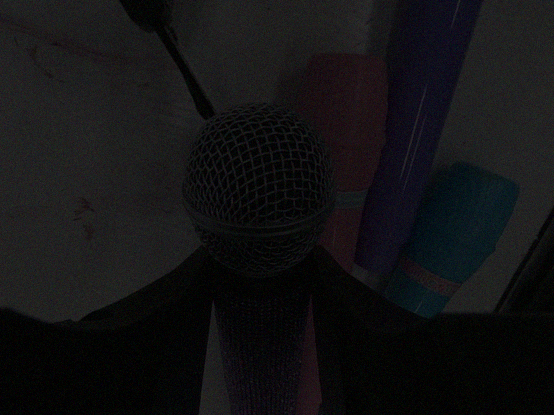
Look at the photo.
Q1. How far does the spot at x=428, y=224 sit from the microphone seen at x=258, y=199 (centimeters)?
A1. 12.4 cm

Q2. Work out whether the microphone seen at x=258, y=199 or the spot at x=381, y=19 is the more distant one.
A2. the spot at x=381, y=19

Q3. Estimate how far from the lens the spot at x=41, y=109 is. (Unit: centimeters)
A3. 16.8 cm

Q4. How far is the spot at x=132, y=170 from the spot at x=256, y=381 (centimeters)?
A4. 12.5 cm

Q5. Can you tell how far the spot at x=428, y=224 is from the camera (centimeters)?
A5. 18.4 cm

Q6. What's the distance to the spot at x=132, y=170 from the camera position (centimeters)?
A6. 18.4 cm

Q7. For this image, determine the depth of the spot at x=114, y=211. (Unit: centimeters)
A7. 18.9 cm

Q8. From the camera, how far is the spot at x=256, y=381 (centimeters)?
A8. 15.0 cm

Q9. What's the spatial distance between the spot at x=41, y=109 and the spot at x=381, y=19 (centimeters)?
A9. 18.1 cm

